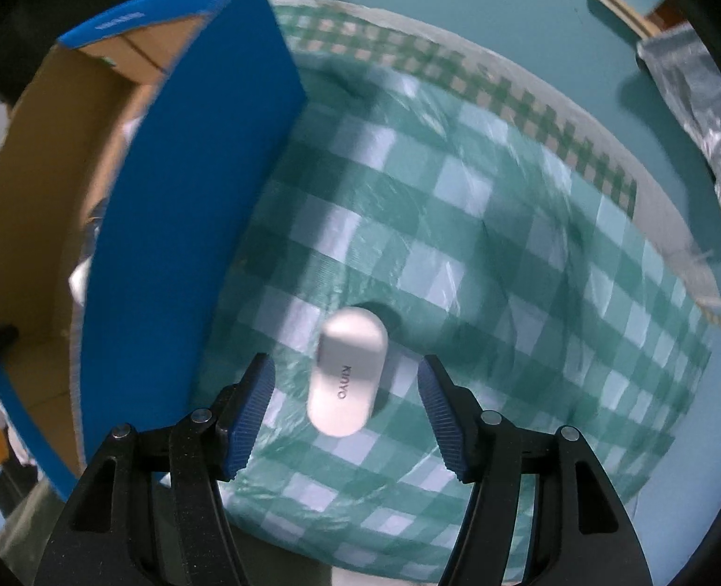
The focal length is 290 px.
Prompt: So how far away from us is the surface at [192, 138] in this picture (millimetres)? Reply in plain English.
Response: Looking through the camera, the surface at [192, 138] is about 84 millimetres away.

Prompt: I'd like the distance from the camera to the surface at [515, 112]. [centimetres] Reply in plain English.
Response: The z-distance from the camera to the surface at [515, 112] is 45.7 centimetres.

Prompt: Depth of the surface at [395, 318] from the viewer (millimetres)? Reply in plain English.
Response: The camera sees the surface at [395, 318] at a depth of 167 millimetres.

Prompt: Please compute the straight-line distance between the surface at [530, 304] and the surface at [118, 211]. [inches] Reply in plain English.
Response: Taking depth into account, the surface at [530, 304] and the surface at [118, 211] are 8.4 inches apart.

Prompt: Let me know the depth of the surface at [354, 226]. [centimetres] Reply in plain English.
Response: The surface at [354, 226] is at a depth of 16.5 centimetres.

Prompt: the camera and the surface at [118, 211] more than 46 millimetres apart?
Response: yes

